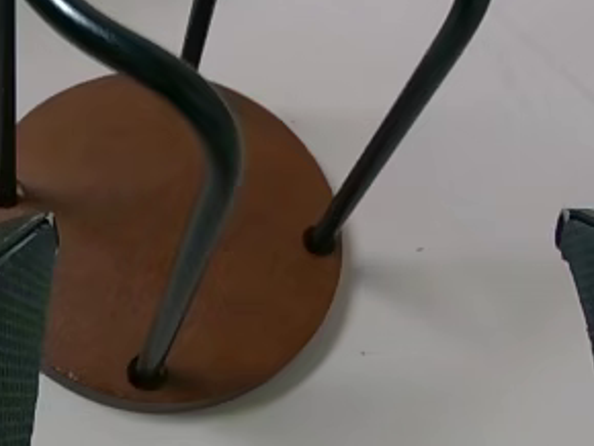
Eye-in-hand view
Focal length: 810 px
Find the difference in distance from the camera, the point at (236, 309) versus the point at (578, 211).
[A] 12.2 centimetres [B] 5.9 centimetres [C] 8.4 centimetres
=> A
So how far away from us is the point at (105, 330) in this picture?
[A] 31.0 centimetres [B] 21.3 centimetres
=> B
What's the camera depth reading for the point at (306, 283)?
[A] 40.1 centimetres [B] 67.9 centimetres [C] 23.7 centimetres
=> C
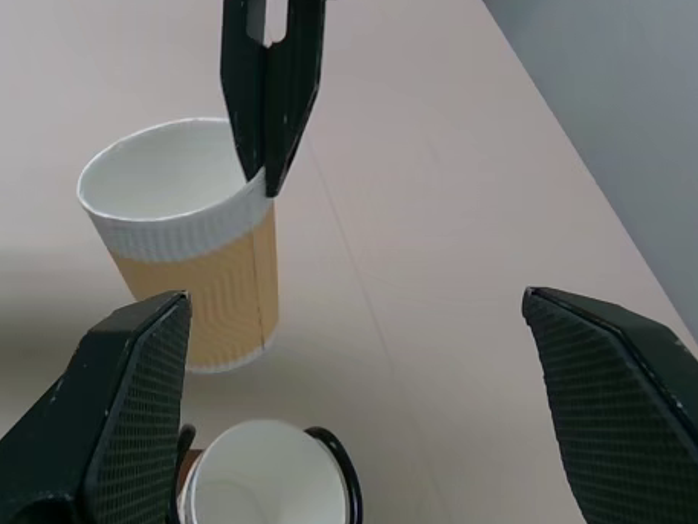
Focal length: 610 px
So how far away from us is the point at (318, 46) in this picture?
[A] 13.2 centimetres [B] 18.7 centimetres
=> B
What's the camera depth reading for the point at (289, 38)?
[A] 18.5 centimetres [B] 51.9 centimetres [C] 31.0 centimetres
=> A
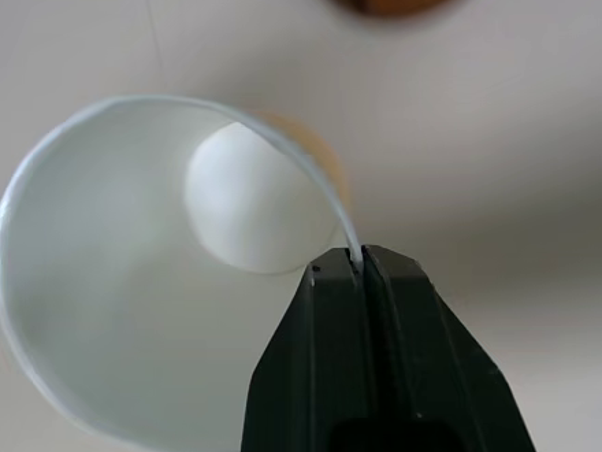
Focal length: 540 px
So how far away from us is the point at (409, 282) in this picture?
[A] 13.5 centimetres [B] 7.5 centimetres [C] 24.5 centimetres [D] 4.2 centimetres
=> B
What's the camera depth reading for the point at (294, 29)?
[A] 29.6 centimetres [B] 63.1 centimetres [C] 134.4 centimetres [D] 286.3 centimetres
=> A
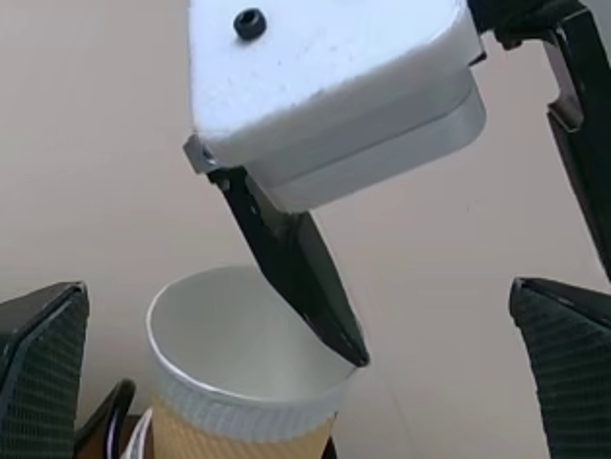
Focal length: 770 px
So how far away from us is the point at (588, 164) in this picture?
[A] 12.2 centimetres [B] 5.3 centimetres [C] 18.5 centimetres [D] 8.0 centimetres
=> C
What's the camera depth reading for the point at (438, 47)?
[A] 26.4 centimetres [B] 2.6 centimetres [C] 5.6 centimetres [D] 12.1 centimetres
=> D
